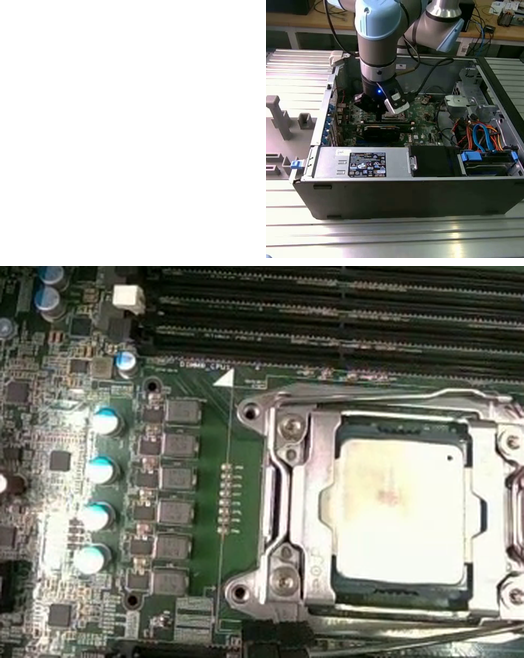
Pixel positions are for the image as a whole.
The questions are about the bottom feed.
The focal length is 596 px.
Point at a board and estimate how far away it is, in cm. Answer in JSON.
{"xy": [53, 418], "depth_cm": 18.8}
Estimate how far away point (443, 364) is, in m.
0.193
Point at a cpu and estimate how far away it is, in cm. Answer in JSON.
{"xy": [400, 511], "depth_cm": 17.8}
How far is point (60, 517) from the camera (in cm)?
18.3
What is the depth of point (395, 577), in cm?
17.4
